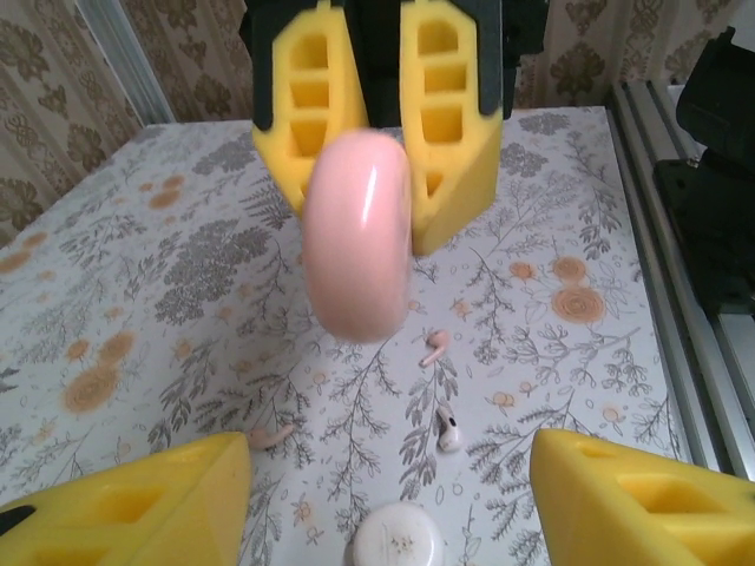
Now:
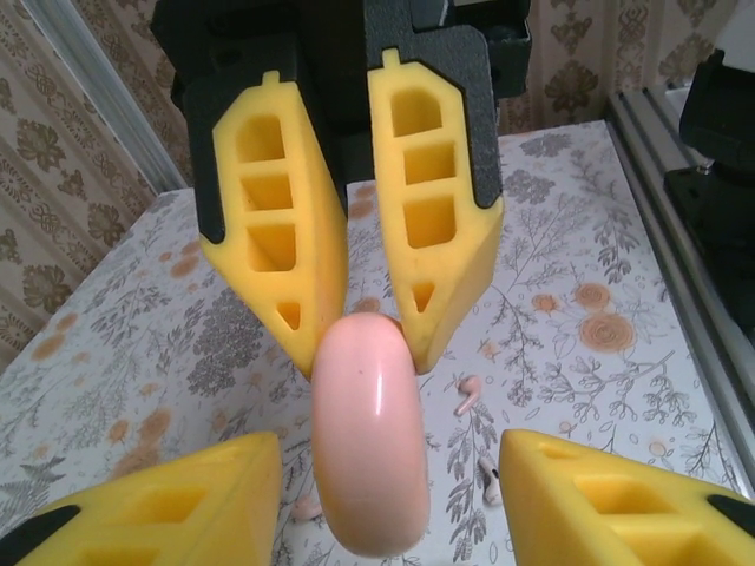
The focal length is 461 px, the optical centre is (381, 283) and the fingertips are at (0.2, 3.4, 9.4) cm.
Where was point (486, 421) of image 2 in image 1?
[449, 374]
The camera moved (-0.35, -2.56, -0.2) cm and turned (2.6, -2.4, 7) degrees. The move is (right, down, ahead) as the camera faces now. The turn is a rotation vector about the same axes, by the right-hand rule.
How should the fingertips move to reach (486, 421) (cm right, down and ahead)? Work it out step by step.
Same point in image 1: (449, 374)
Lens distortion: small
Without the rotation = (449, 374) rotated by (-2.6, 2.4, -7) degrees = (482, 386)
Shift in y = 386 - 421 = -35 px
Pixels from centre = 386 - 283 = 103 px
Depth = (focal length * move down - pixels from centre * move ahead) / shift = (461 * (-2.56) - 103 * (-0.2)) / (-35) = (-1180.16 - (-20.6)) / (-35) = -1159.56 / (-35) = 33.1 cm
Right of the camera = (x - centre x) * depth / focal length = (486 - 381) * 33.1 / 461 = 7.5 cm
Down from the camera = (y - centre y) * depth / focal length = (421 - 283) * 33.1 / 461 = 9.9 cm
Offset = (right, down, depth) - fingertips = (7.5, 9.9, 33.1) - (0.2, 3.4, 9.4) = (7.3, 6.5, 23.7) cm
Is that point where the fingertips would close? no
